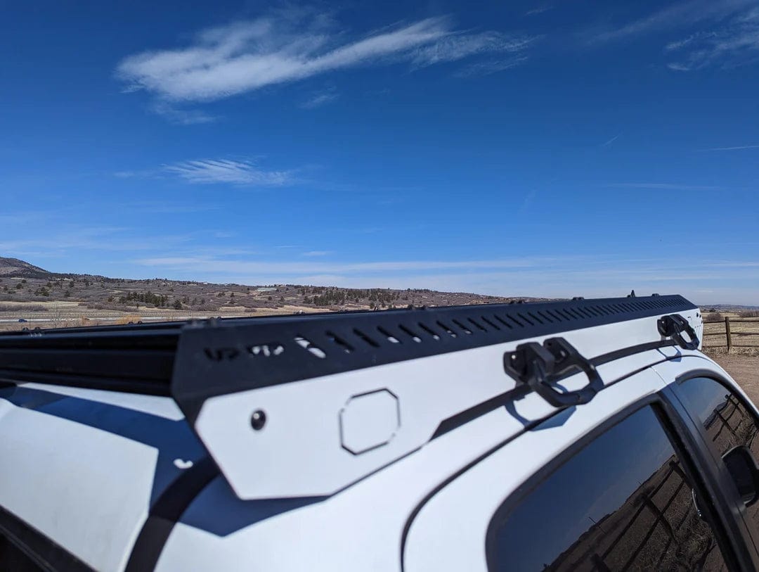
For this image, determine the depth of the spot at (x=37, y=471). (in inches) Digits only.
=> 43.1
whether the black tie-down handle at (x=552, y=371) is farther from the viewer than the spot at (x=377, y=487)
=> yes
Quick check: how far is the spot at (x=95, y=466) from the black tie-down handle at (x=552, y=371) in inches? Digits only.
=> 26.7
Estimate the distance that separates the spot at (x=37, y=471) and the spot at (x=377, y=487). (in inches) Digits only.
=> 23.3
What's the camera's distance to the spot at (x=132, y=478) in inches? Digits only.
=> 37.9
